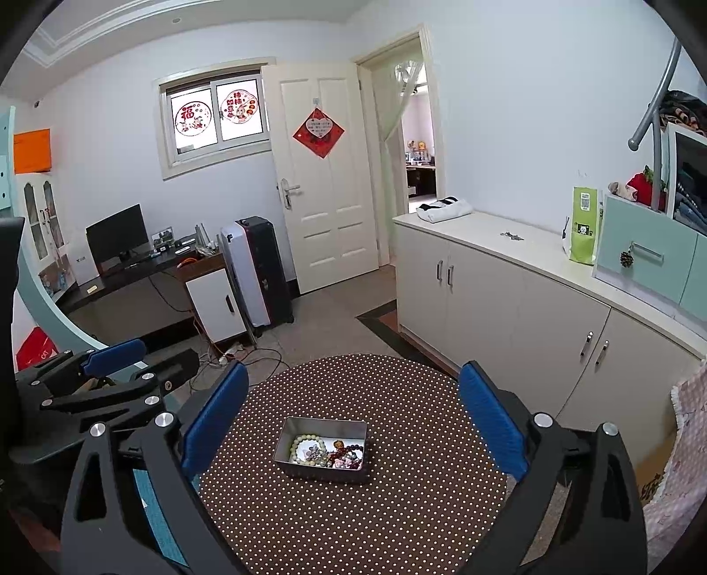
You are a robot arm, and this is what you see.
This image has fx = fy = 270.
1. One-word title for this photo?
Room
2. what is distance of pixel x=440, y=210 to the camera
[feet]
4.3 ft
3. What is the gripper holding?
The grippers aren't holding anything.
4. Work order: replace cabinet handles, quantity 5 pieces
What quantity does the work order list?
The work order lists 5 pieces.
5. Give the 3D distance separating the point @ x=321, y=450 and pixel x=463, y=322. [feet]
3.2 ft
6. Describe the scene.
A room with white walls has a round table covered in a dark cloth with white dots, and an open grey box of beaded items sits on it. Behind it are a desk with a monitor, a suitcase, a white door with a red diamond decoration, and a long run of pale cabinets. Black gripper arms with blue pads reach in from the edges.
